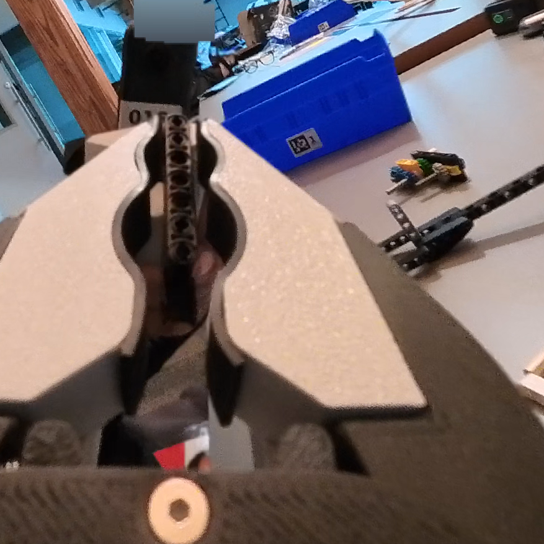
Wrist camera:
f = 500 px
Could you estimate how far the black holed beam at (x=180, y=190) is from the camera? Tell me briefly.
Roughly 121 millimetres from the viewpoint.
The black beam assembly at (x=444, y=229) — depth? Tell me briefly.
Looks like 366 millimetres.
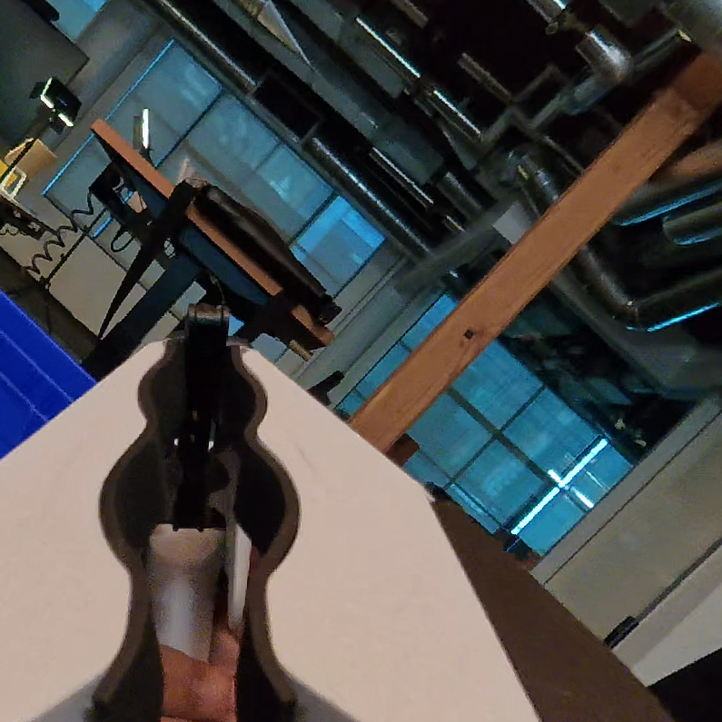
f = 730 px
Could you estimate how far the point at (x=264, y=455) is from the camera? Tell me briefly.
Roughly 101 millimetres from the viewpoint.
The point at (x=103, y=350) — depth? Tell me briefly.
Looks like 1693 millimetres.
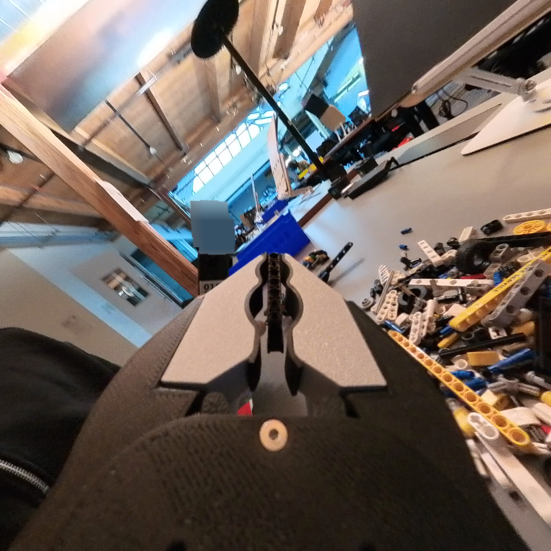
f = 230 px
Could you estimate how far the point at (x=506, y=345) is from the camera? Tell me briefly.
Roughly 144 millimetres from the viewpoint.
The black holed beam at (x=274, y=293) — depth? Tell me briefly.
Looks like 116 millimetres.
